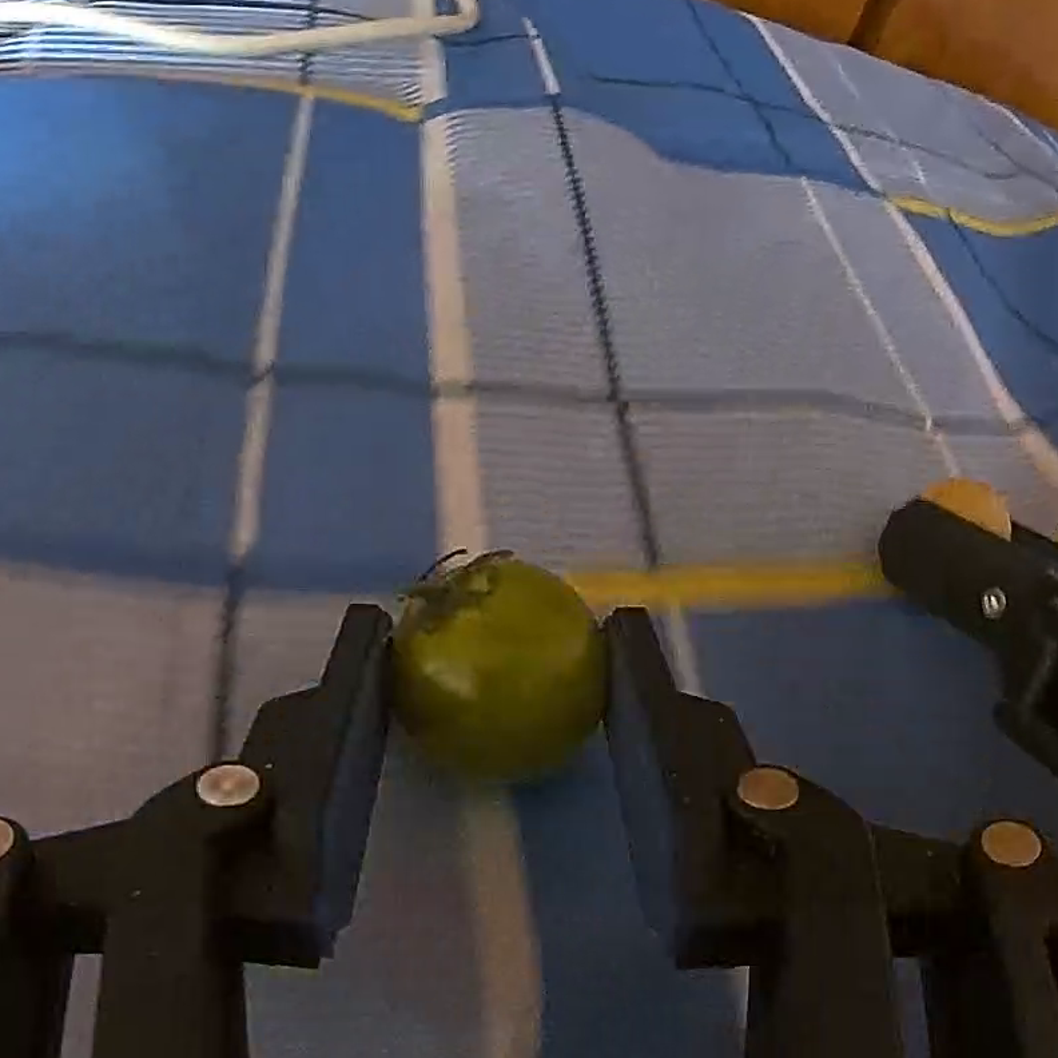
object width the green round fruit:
28 mm
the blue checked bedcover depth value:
206 mm
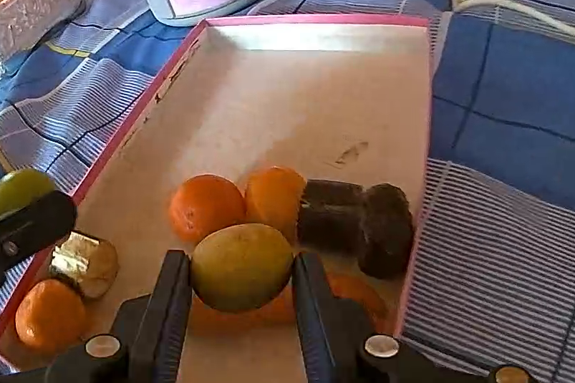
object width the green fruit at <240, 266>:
27 mm
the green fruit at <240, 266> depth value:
111 mm
